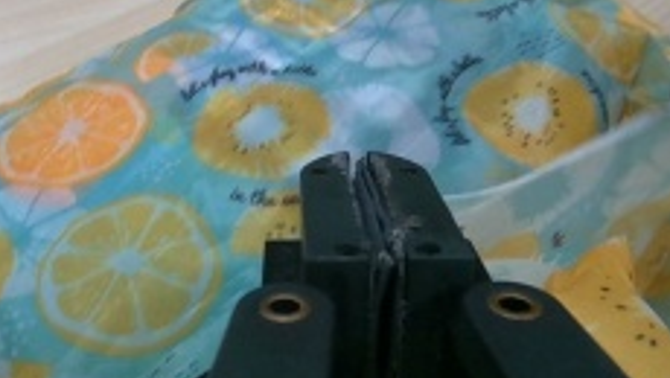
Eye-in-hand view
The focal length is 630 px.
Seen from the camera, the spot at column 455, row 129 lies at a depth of 9 inches.
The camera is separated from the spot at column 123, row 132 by 8 inches.
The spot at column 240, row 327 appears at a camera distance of 3 inches.
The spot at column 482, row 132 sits 9 inches from the camera.
